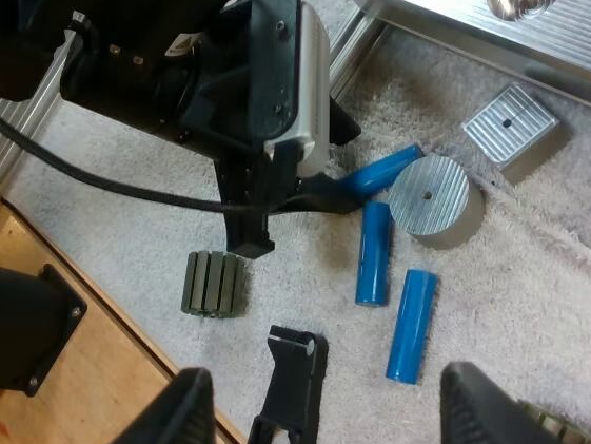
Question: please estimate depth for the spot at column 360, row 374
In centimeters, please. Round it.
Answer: Roughly 38 cm.

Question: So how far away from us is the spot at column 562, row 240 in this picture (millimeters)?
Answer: I'd say 344 mm.

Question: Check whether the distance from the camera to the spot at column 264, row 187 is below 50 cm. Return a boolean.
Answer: true

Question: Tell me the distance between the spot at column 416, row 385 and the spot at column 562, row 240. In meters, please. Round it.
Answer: 0.11 m or so.

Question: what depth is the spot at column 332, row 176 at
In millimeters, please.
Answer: Looks like 439 mm.

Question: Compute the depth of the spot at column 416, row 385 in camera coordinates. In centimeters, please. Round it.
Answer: Depth: 36 cm.

